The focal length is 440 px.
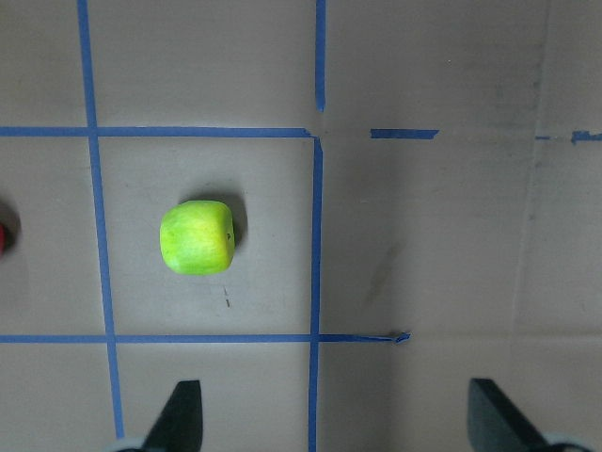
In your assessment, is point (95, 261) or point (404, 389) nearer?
point (95, 261)

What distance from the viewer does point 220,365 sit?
1.709 ft

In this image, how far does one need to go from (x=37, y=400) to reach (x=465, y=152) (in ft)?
1.903

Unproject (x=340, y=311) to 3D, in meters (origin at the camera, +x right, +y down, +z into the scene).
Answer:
(0.042, 0.100, 0.510)

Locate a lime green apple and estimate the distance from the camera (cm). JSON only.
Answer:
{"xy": [197, 238], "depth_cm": 41.3}

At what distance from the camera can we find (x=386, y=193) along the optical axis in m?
0.481

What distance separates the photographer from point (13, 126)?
0.455 metres

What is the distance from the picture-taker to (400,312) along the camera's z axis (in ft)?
1.681

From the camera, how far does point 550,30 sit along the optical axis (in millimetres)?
449

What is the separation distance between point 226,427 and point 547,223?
17.87 inches

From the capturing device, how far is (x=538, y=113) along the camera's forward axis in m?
0.467

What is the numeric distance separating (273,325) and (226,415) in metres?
0.133

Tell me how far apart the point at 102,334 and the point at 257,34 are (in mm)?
379

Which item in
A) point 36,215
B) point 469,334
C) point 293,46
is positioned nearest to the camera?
point 293,46

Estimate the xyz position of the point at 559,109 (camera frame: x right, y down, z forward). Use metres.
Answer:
(0.273, -0.124, 0.467)

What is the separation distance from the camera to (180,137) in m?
0.463

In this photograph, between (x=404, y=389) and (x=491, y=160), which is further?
(x=404, y=389)

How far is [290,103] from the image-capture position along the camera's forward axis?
0.458 metres
